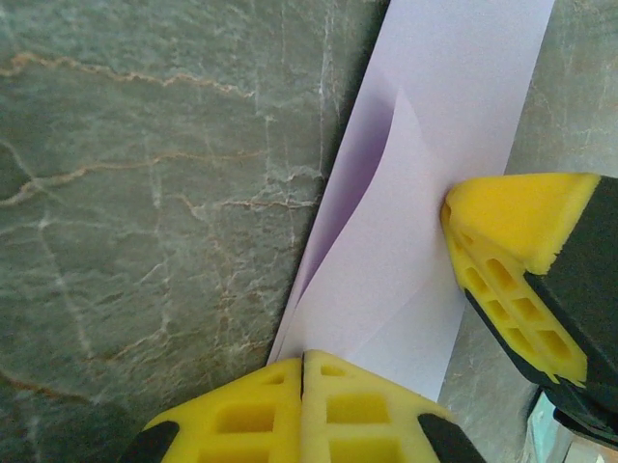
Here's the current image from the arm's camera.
1. How far back from the lens is pixel <371, 235>? Roughly is fine. Answer in a sentence.
It's 10 cm away.
2. What's the camera depth reading for pixel <217, 358>? Roughly is fine. Tell me briefly.
8 cm from the camera.
3. From the camera's point of view, is pixel <265, 404> more than 4 cm away? Yes or no?
yes
4. How far is pixel <471, 129> from me, looking through this camera? Roughly is fine. Tell me briefly.
13 cm from the camera.
